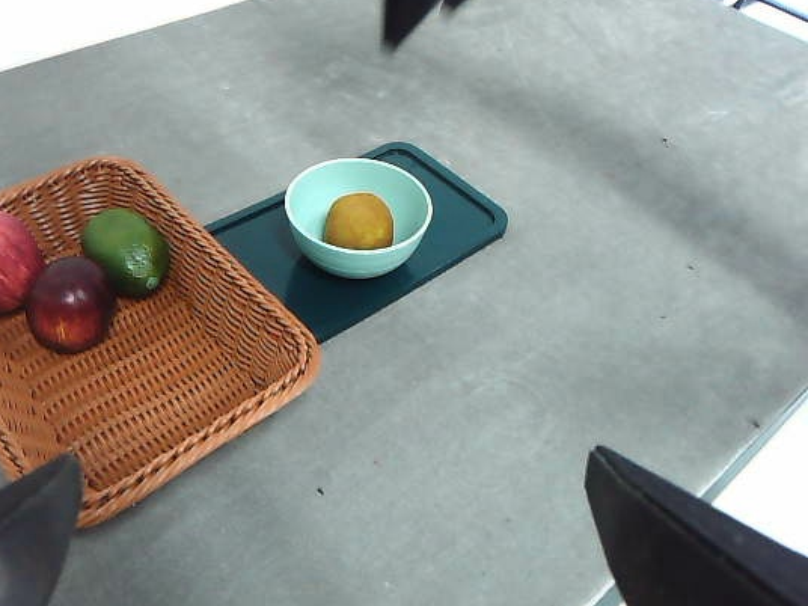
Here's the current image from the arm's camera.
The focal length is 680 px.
1. Does the wicker basket near (146, 380) appear on the left or right relative to the tool tip?
left
